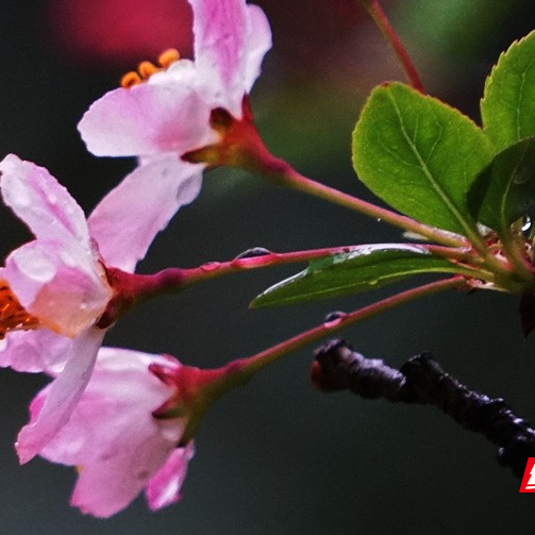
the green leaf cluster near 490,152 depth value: 16.6cm
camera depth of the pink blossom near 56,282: 16.1cm
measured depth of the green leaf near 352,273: 16.8cm
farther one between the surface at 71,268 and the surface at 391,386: The surface at 391,386
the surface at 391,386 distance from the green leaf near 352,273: 2.7cm
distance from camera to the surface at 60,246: 16.1cm
